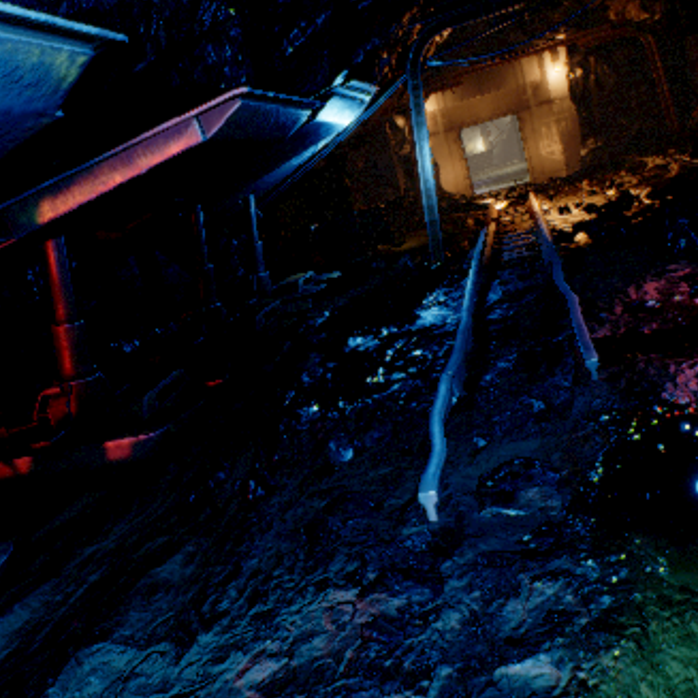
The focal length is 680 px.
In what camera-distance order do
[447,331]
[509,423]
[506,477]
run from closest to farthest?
[506,477]
[509,423]
[447,331]

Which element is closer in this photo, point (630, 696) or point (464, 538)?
point (630, 696)

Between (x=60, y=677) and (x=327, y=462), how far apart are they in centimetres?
172

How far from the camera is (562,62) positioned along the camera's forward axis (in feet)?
67.2

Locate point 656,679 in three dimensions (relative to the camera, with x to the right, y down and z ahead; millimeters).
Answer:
(839, 910, 2040)

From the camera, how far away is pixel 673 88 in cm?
1928

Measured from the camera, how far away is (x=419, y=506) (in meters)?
3.20

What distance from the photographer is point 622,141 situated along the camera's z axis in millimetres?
20275

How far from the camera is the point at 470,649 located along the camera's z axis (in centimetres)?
227

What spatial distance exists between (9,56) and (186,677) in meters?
2.18

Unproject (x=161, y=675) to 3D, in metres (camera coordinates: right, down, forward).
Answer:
(-0.67, 1.15, 2.42)

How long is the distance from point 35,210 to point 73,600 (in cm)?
249

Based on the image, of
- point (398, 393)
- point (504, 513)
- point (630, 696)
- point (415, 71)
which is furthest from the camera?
point (415, 71)

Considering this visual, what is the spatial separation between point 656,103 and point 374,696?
20774mm

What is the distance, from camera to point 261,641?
97.8 inches

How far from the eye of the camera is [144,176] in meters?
4.13

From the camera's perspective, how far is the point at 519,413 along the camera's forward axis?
405 centimetres

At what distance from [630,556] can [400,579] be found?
83 centimetres

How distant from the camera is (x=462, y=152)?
73.9 feet

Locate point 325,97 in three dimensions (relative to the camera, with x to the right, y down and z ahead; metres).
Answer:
(-0.24, -2.36, 6.27)

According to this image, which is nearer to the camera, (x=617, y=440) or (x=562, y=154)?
(x=617, y=440)

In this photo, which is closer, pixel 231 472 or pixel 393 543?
pixel 393 543

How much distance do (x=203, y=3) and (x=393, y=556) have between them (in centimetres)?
278
